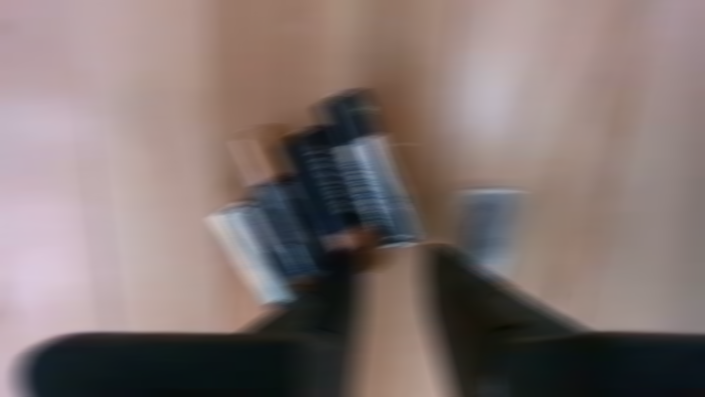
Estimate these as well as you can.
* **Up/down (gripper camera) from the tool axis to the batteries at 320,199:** Up.
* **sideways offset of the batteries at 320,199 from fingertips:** Left by 0.8 inches.
